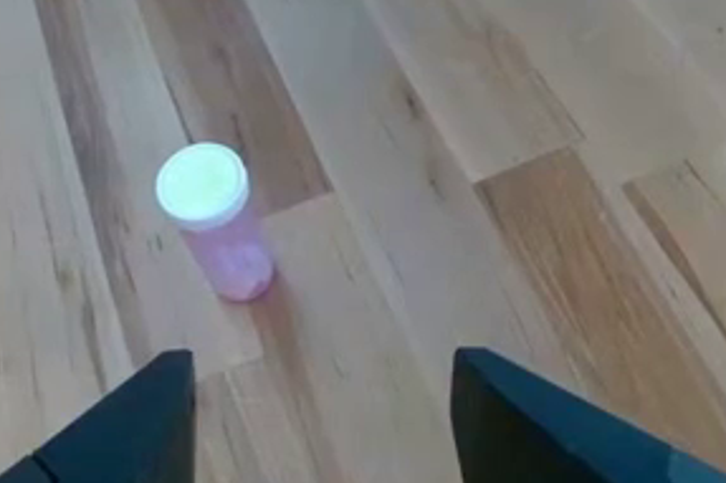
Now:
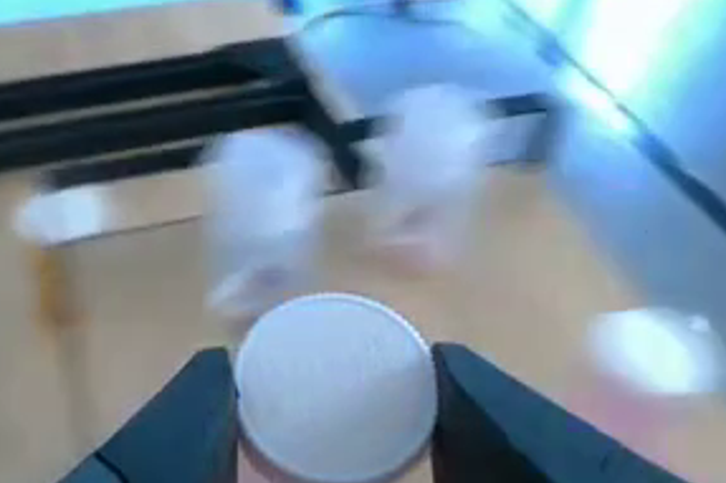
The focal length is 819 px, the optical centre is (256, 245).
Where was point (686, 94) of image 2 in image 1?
out of view
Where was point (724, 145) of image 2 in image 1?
out of view
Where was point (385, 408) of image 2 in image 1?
moved
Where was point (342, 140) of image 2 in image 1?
out of view
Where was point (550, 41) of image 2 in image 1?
out of view
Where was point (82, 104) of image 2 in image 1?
out of view
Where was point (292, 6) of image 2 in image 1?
out of view
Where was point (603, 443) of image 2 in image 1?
on the gripper
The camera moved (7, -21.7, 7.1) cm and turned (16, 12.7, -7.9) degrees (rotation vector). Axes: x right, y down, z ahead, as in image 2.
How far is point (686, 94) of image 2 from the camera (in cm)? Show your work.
Match in image 1: out of view, so can't triangulate
Estimated depth ≈ 214.9 cm
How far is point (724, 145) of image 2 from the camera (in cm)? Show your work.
Match in image 1: out of view, so can't triangulate
Estimated depth ≈ 199.8 cm
